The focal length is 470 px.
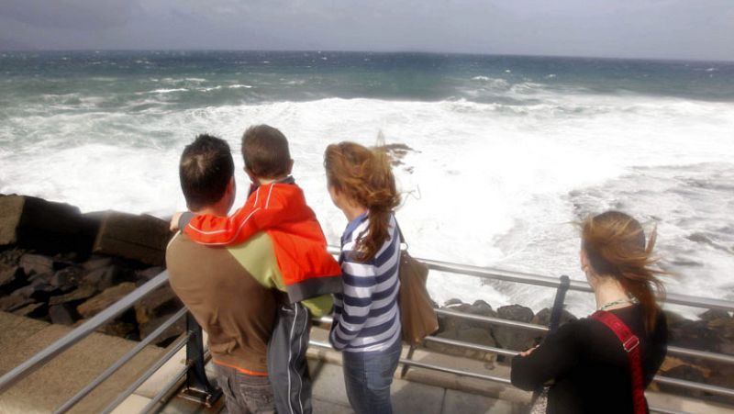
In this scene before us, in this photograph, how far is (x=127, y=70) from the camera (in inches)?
2250

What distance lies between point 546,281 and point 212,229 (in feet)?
5.64

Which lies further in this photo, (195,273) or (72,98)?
(72,98)

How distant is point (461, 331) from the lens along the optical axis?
571cm

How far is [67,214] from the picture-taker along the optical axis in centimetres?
916

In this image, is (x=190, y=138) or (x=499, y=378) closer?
(x=499, y=378)

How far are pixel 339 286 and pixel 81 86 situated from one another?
4198 cm

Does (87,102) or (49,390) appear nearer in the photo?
(49,390)

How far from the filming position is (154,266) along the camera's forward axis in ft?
27.6

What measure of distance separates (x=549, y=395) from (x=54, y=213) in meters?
9.98

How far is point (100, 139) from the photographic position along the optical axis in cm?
1794

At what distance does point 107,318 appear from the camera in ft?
6.57

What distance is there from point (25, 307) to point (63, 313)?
0.67m

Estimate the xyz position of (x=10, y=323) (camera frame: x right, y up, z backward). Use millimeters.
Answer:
(-3925, -1283, -5176)

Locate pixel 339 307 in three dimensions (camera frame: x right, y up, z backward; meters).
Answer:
(-0.11, -0.39, -1.84)

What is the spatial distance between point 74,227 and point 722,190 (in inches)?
622

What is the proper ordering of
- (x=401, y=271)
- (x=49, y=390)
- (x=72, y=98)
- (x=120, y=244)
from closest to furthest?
1. (x=401, y=271)
2. (x=49, y=390)
3. (x=120, y=244)
4. (x=72, y=98)

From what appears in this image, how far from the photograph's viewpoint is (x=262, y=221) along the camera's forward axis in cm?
158

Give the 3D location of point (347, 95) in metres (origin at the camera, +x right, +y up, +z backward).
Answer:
(-1.48, 8.33, -35.28)

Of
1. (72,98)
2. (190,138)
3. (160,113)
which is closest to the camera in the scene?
(190,138)

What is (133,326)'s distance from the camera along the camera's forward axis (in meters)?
6.25

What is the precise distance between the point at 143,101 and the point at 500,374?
30.3 metres

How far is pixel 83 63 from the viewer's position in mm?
73938
